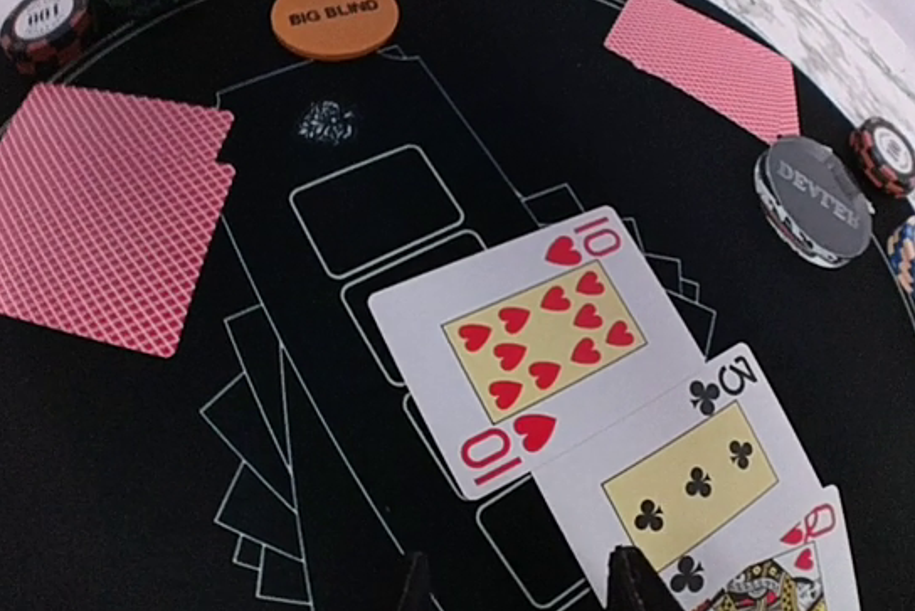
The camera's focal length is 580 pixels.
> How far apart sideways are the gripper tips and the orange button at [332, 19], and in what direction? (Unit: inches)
Left 2.7 in
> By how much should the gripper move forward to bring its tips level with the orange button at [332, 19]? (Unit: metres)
0.157 m
